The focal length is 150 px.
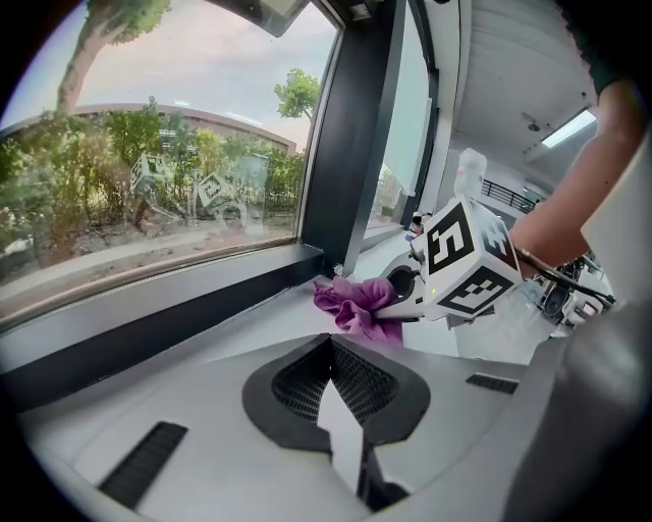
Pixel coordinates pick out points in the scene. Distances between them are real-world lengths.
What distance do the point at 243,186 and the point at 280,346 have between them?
0.238 meters

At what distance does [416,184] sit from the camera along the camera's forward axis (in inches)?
58.39

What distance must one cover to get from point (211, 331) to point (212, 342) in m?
0.014

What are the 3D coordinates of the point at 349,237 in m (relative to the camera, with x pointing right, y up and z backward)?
(0.041, 0.040, -0.275)

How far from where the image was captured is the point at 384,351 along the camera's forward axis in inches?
3.06

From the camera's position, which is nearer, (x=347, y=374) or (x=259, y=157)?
(x=347, y=374)

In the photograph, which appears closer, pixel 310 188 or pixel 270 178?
pixel 270 178

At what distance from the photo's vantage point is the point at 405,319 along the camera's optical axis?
177 mm

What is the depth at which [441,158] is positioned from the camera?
73.12 inches

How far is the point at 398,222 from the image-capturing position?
5.166 feet

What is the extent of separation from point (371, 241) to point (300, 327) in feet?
1.601

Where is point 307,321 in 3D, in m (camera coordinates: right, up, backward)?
(-0.028, -0.088, -0.207)

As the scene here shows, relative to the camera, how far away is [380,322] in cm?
21.0

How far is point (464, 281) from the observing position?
88 millimetres

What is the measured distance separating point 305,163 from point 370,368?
13.36 inches

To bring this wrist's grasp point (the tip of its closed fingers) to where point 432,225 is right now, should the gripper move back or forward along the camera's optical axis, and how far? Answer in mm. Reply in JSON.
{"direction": "forward", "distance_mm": 27}

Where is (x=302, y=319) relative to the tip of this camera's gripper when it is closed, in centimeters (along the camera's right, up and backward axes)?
(-4.3, -3.2, -9.8)

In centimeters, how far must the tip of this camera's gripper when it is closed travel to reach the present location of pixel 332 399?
8.8

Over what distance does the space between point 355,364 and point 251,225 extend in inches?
10.23

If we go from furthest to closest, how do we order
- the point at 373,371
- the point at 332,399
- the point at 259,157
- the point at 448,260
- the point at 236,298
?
the point at 259,157
the point at 236,298
the point at 332,399
the point at 448,260
the point at 373,371

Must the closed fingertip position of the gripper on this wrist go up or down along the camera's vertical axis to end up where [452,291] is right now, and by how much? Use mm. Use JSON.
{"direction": "up", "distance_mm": 29}

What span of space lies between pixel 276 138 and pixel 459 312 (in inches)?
13.78

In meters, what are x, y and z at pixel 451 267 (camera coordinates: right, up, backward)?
(0.093, -0.006, -0.097)

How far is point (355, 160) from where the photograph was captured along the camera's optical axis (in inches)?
9.32

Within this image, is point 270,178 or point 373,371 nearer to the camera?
point 373,371

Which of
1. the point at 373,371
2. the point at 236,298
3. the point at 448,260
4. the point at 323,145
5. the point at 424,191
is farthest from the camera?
the point at 424,191

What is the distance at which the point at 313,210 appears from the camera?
30.6 centimetres
